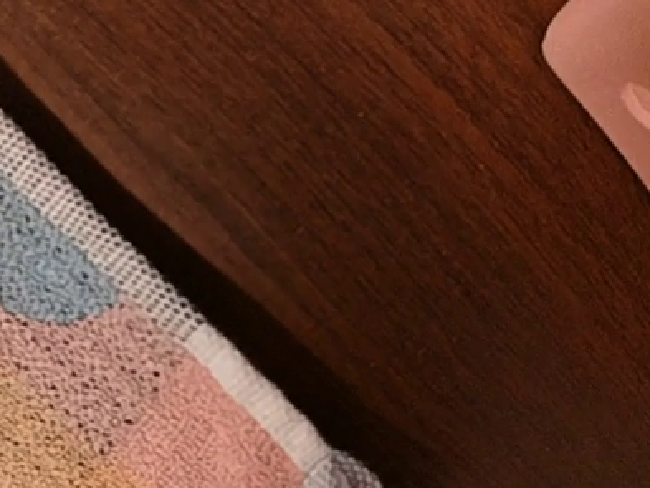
How much is the distance from the spot at pixel (138,305) to the spot at pixel (306,435)?
A) 3.4 cm B) 0.8 cm C) 1.3 cm D) 2.1 cm
Answer:
A) 3.4 cm
Depth estimate for the spot at pixel (37,47), please.
A) 8.3 cm B) 4.7 cm C) 2.6 cm
Answer:
A) 8.3 cm
I want to know how far the spot at pixel (528,287) is from the camera.
A) 5.8 cm B) 3.7 cm C) 14.1 cm D) 9.0 cm
Answer:
D) 9.0 cm
